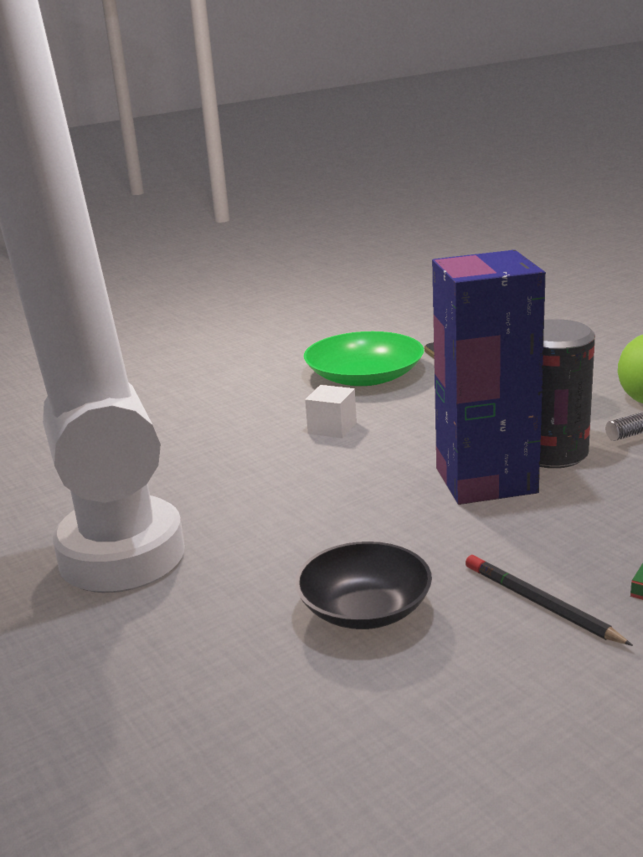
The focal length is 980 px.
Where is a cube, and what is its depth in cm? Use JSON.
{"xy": [331, 411], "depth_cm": 96.4}
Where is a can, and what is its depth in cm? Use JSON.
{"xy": [566, 392], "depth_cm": 84.9}
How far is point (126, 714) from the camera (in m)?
0.628
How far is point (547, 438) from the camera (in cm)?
87.0
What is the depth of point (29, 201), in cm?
63.8
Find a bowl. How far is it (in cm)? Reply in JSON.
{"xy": [363, 357], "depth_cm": 115.0}
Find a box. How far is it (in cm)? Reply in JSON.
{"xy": [488, 374], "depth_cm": 79.1}
